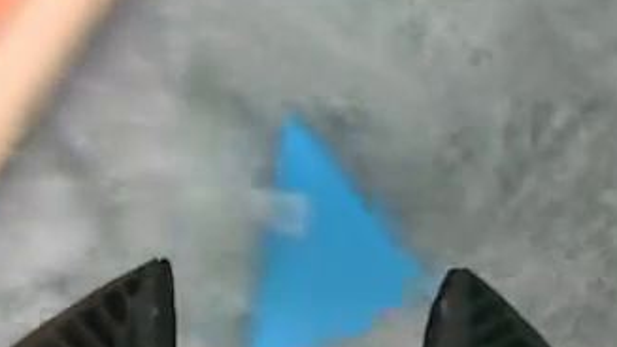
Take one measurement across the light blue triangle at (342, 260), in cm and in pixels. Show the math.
Actual size ~ 2.9 cm
Edges: (259, 246), (421, 274)
Size in pixels = sqrt((421 - 259)**2 + (274 - 246)**2) = 164 px
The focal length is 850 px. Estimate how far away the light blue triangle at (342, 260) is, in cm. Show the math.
Depth = focal length * actual size / size in pixels = 850 * 2.9 / 164 = 15.0 cm
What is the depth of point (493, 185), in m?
0.143
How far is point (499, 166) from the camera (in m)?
0.142
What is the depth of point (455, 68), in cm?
13.5
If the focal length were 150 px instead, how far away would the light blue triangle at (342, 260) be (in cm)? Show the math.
Depth = focal length * actual size / size in pixels = 150 * 2.9 / 164 = 2.7 cm
